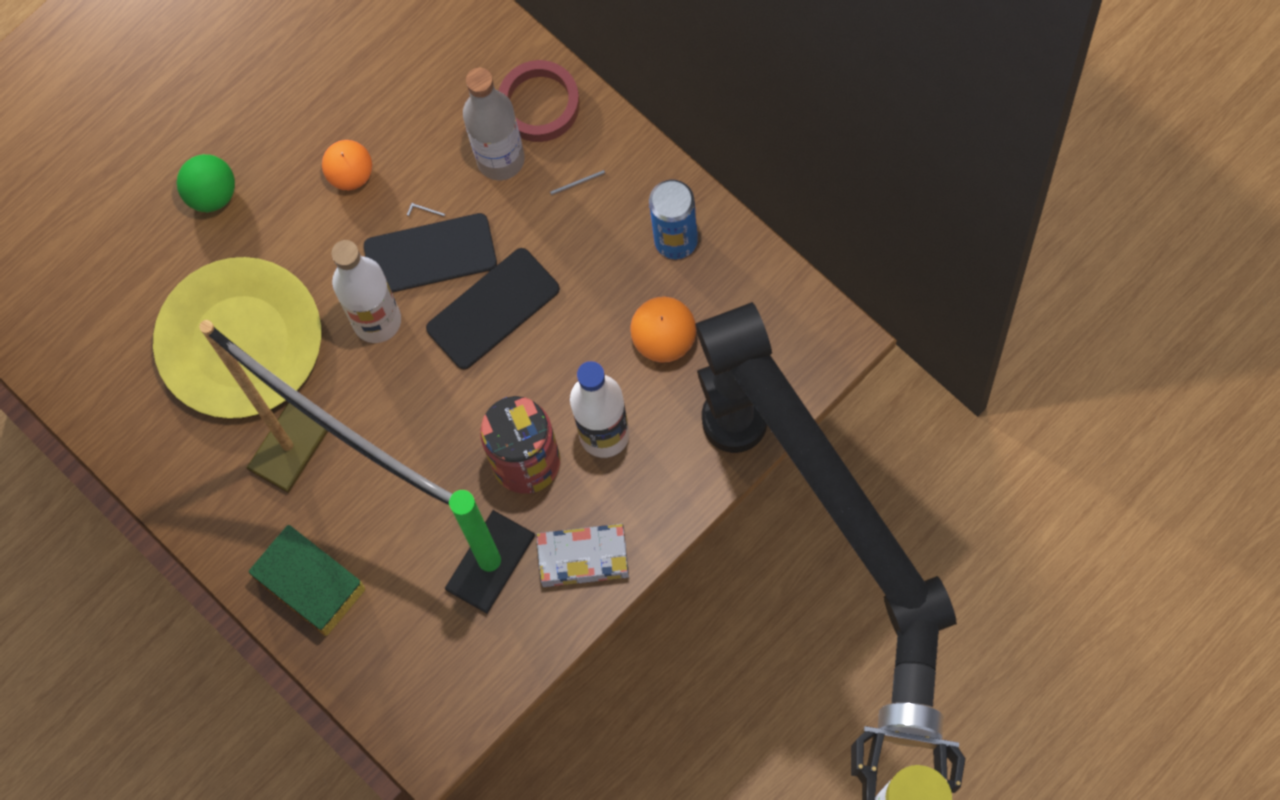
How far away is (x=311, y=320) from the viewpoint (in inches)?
116.40

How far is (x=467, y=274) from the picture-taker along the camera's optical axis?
2977 mm

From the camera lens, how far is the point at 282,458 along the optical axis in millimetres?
2911

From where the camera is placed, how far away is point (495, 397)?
9.630 feet

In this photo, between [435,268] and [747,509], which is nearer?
[435,268]

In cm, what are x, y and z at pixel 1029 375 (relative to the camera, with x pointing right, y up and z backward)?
(60.5, 3.8, -380.6)

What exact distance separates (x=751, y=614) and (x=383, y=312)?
1.05 metres

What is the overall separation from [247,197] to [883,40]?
2.634 feet

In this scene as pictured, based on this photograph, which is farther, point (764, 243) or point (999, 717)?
point (999, 717)

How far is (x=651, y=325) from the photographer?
2.88 metres

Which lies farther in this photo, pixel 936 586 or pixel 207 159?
pixel 207 159

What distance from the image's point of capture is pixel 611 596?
2856mm

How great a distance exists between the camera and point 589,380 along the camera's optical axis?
2693 mm

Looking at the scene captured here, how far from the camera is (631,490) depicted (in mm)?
2893

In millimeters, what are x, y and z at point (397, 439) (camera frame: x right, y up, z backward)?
(-290, -47, -2926)

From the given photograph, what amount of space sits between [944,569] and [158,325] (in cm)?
133.8

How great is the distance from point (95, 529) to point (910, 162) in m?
1.45
